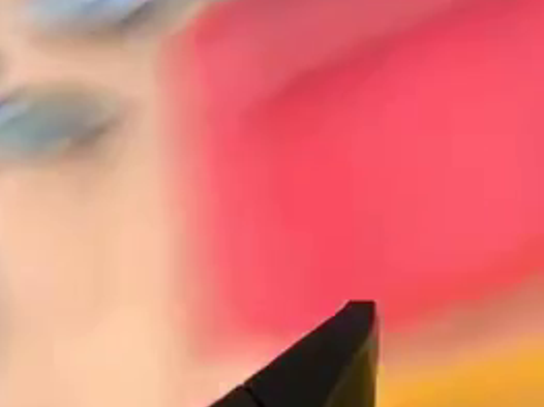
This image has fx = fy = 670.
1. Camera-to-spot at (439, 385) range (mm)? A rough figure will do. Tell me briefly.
The spot at (439, 385) sits about 299 mm away.
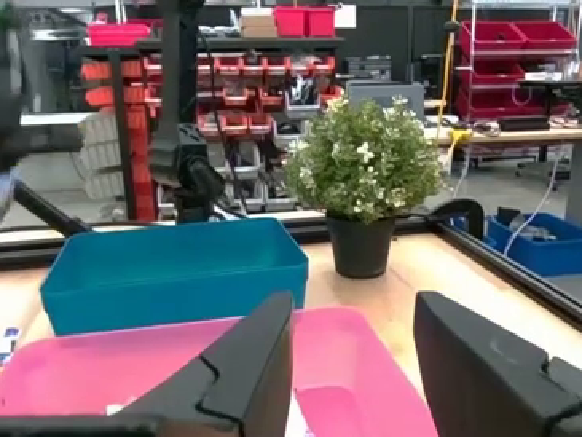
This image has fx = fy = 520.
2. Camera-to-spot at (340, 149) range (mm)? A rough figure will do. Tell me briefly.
The spot at (340, 149) sits about 575 mm away.
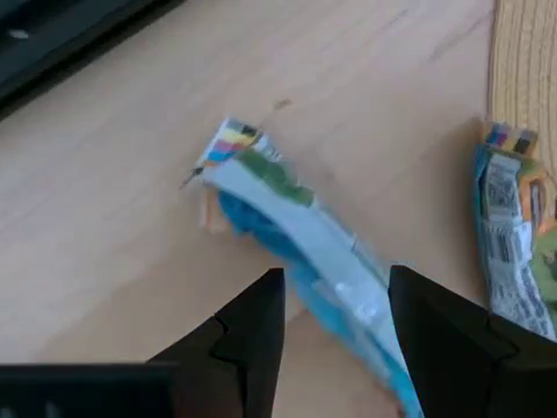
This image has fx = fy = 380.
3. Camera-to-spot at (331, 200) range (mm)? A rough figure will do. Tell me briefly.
The spot at (331, 200) sits about 147 mm away.
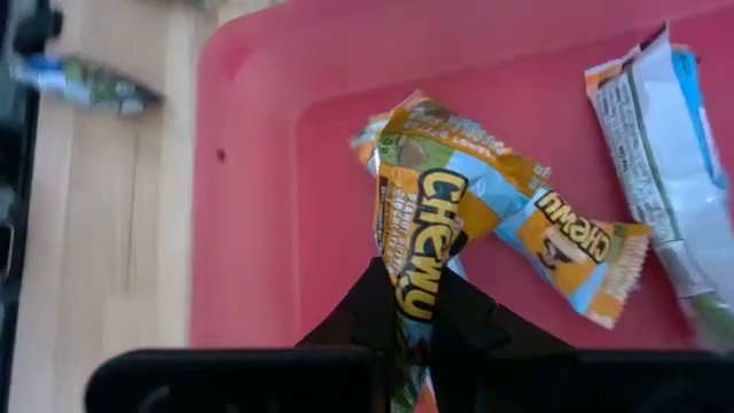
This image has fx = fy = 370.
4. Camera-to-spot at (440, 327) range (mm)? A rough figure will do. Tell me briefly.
The spot at (440, 327) sits about 77 mm away.
